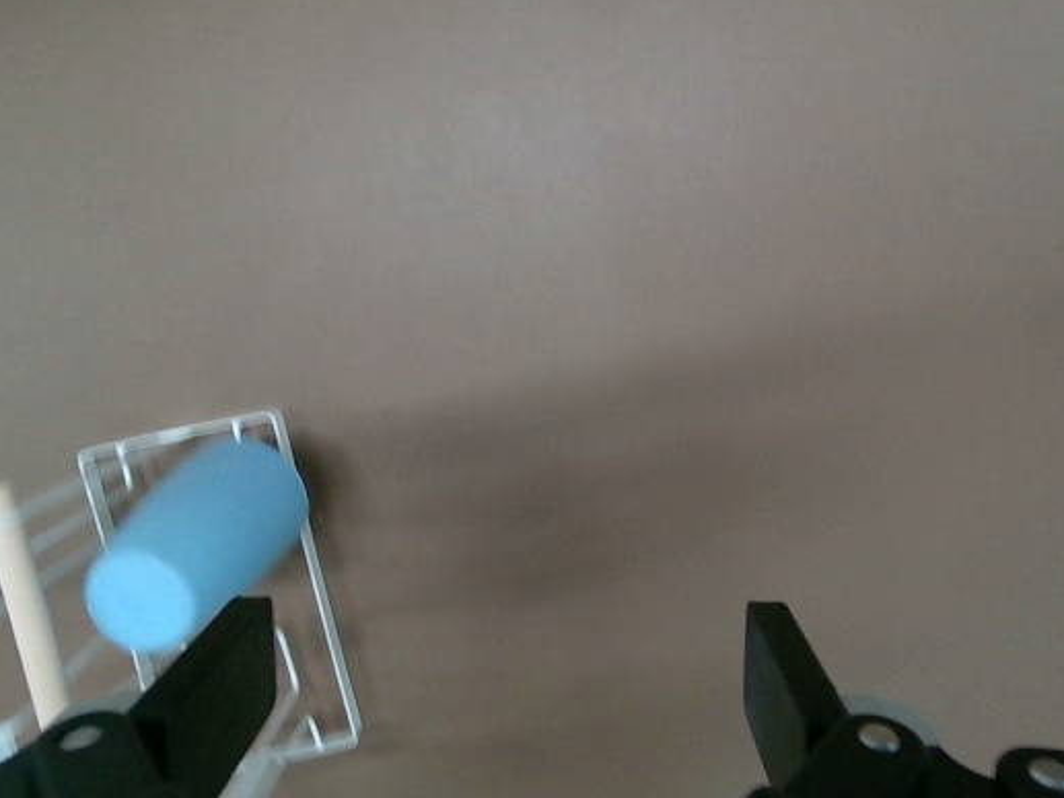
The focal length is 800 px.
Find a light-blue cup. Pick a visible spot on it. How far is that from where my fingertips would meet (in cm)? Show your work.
Where the fingertips would meet: at (514, 614), depth ≈ 16.4 cm
Light-blue cup: at (221, 521), depth ≈ 39.9 cm
Ahead = object depth - fingertip depth = 39.9 - 16.4 = 23.5 cm
Right of the fingertips ≈ -16.2 cm
Down from the fingertips ≈ 4.2 cm
Total distance = √(ahead² + right² + down²) = √(23.5² + (-16.2)² + 4.2²) = 28.9 cm
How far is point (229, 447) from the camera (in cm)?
46.0
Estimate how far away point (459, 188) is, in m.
0.502
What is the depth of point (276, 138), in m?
0.500
